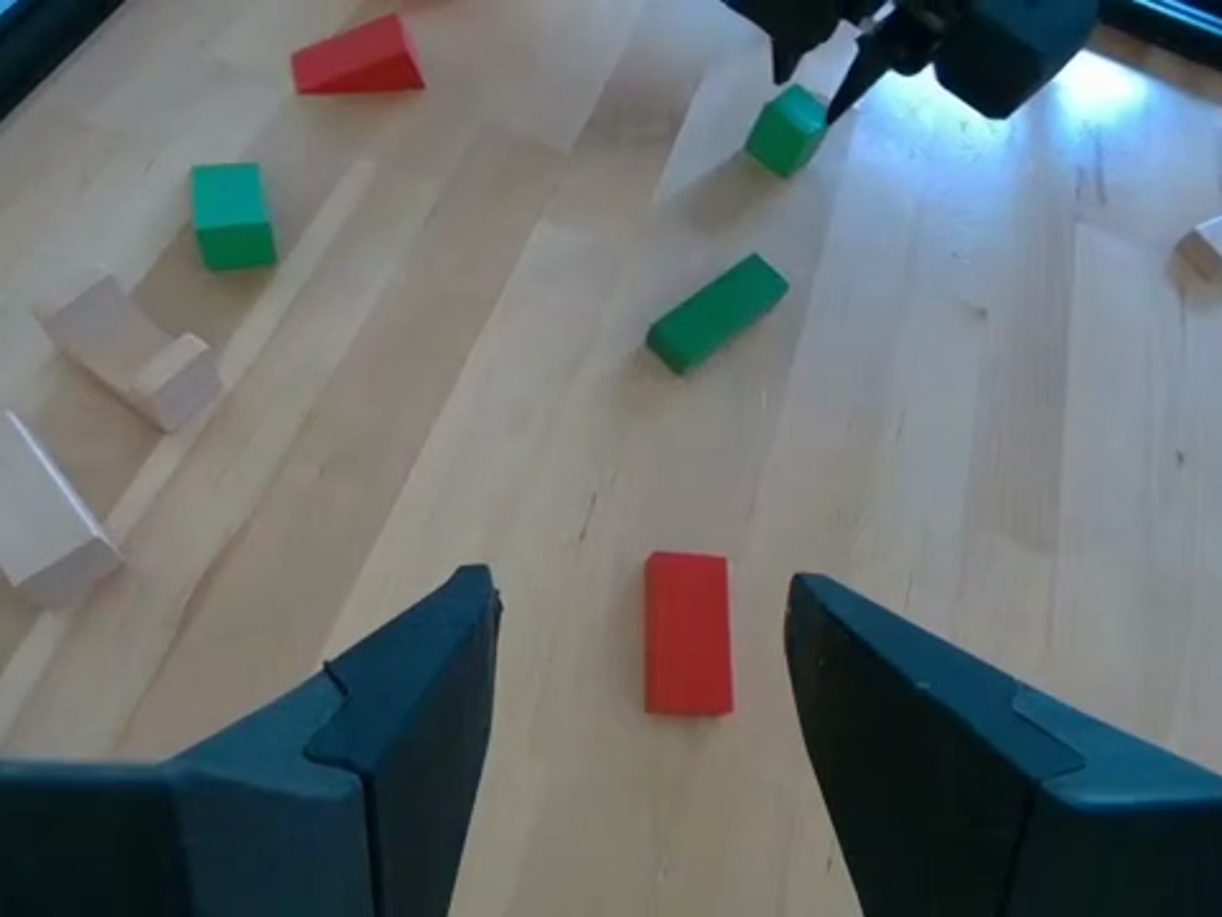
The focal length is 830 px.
Which side of the wood block at pixel (34, 520), right or left, should a spoon go if it must sit between the wood block at pixel (34, 520) and the red block at pixel (691, 638) in the picture? right
Which sideways nudge to the wood block at pixel (34, 520) is the risky one with the green block at pixel (747, 291) nearby, left or right from the camera's view? right
By the rule that equal-sized things look smaller with distance, which of two equal-sized objects at these positions would seem smallest, the green block at pixel (747, 291) or the wood block at pixel (34, 520)? the green block
